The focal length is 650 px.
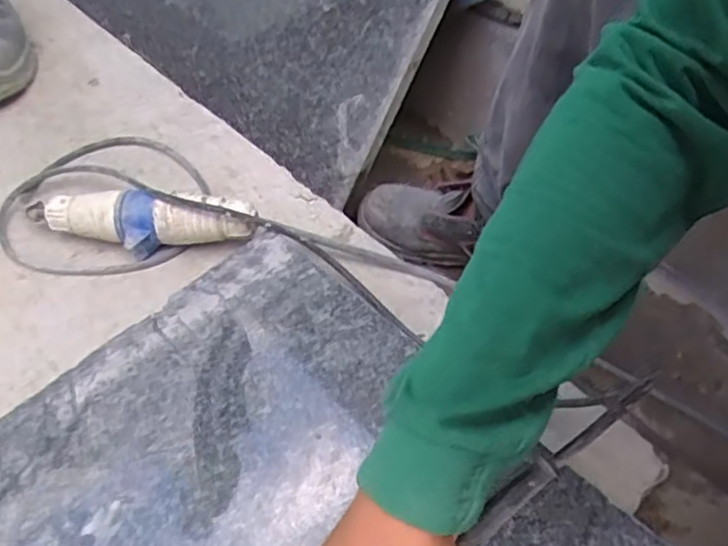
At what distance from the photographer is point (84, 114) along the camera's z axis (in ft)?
2.499

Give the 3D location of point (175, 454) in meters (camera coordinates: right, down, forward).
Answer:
(-0.135, 0.130, 0.465)

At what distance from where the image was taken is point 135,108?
2.515 ft

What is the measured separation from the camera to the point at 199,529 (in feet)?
1.430

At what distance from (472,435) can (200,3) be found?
0.873 meters

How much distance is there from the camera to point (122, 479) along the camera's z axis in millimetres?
454

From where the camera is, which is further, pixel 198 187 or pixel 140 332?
pixel 198 187

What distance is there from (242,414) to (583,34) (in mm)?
358

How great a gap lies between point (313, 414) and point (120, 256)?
10.31 inches

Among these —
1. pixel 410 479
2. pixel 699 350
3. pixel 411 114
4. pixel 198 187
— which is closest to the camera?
pixel 410 479

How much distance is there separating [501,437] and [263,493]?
9.16 inches

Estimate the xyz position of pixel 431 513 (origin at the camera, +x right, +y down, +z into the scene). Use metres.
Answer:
(0.027, 0.097, 0.261)

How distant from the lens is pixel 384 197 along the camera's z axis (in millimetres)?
825

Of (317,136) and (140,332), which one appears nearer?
(140,332)

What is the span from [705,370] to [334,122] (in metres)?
0.521

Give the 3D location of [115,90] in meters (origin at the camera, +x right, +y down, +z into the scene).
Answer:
(-0.303, -0.223, 0.794)

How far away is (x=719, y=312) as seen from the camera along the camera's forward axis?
74.8cm

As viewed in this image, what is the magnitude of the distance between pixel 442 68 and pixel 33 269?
54.1cm

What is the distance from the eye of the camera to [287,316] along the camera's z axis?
53.5 centimetres

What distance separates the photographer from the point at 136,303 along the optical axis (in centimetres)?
60.1

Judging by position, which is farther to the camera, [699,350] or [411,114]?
[411,114]

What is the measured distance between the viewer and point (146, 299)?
0.605 m

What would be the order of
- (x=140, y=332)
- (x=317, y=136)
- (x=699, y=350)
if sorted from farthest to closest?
1. (x=317, y=136)
2. (x=699, y=350)
3. (x=140, y=332)
